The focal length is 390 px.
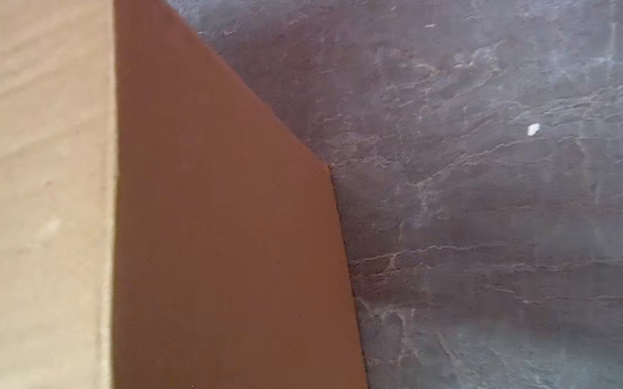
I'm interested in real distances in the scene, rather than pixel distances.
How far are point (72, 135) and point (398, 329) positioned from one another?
6.91 inches

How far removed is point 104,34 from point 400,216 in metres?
0.170

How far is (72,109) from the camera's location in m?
0.111

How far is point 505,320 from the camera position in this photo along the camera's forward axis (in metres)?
0.192

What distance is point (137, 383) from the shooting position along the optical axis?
8.7 centimetres

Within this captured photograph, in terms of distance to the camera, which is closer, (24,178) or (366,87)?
(24,178)

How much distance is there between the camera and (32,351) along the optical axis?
9.2cm

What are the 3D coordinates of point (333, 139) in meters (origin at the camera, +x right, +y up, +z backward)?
(0.017, 0.034, -0.276)

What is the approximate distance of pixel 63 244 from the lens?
98 mm

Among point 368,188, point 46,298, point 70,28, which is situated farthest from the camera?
point 368,188

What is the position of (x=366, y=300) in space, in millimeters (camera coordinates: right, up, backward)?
(34, -60, -230)

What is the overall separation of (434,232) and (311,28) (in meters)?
0.179

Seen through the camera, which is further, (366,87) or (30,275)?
(366,87)

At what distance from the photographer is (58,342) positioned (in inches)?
3.53

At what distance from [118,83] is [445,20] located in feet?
0.727

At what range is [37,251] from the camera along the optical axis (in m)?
0.101

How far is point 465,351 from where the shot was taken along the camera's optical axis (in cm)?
19.6
